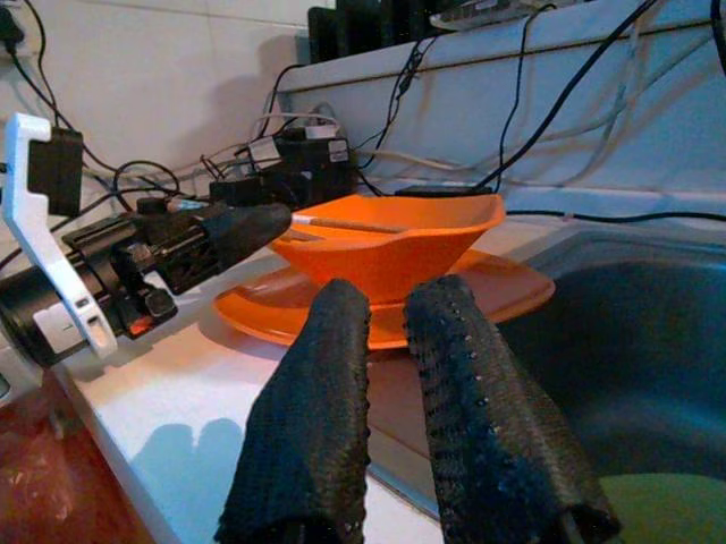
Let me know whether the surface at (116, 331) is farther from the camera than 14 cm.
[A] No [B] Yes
[B]
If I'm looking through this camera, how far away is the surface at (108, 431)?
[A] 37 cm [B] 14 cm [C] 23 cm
[C]
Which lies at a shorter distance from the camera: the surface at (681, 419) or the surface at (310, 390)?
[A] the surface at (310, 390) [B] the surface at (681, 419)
[A]
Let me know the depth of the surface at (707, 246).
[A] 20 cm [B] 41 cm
[B]
